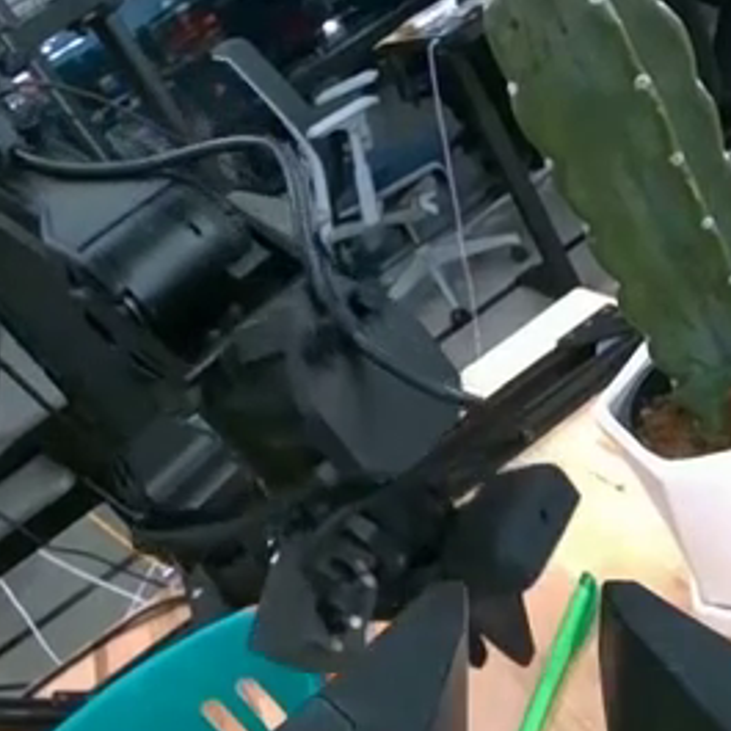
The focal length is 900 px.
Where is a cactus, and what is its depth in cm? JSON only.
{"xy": [649, 161], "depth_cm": 33.4}
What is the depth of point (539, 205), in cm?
283.5
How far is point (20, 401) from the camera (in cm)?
108.8
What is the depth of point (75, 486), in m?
1.041
